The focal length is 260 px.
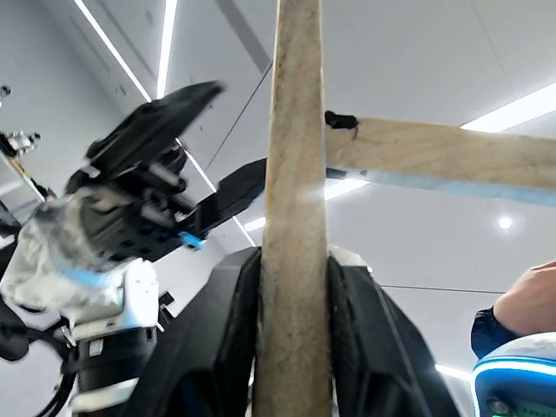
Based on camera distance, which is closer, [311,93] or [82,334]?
[311,93]

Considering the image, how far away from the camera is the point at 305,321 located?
0.077m

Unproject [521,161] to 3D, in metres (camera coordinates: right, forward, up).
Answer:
(0.090, 0.100, 0.026)

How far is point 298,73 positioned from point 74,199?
0.140m

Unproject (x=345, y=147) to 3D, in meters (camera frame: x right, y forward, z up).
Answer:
(0.024, 0.105, 0.032)

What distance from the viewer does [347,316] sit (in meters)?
0.064

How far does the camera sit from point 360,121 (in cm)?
10.7

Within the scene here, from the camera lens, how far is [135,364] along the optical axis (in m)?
0.215

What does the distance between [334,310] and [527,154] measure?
0.321 ft

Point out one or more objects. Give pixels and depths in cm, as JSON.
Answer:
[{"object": "crossbar", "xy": [434, 157], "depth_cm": 10.4}]

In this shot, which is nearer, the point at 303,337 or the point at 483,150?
the point at 303,337

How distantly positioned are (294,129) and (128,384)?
9.15 inches

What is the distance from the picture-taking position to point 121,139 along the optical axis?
131 mm

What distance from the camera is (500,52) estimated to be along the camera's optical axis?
116.0 centimetres

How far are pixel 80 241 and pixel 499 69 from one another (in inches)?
66.20

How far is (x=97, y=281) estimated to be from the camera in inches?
7.45

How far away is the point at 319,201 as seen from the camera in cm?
8.8

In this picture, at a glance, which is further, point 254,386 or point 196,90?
point 196,90
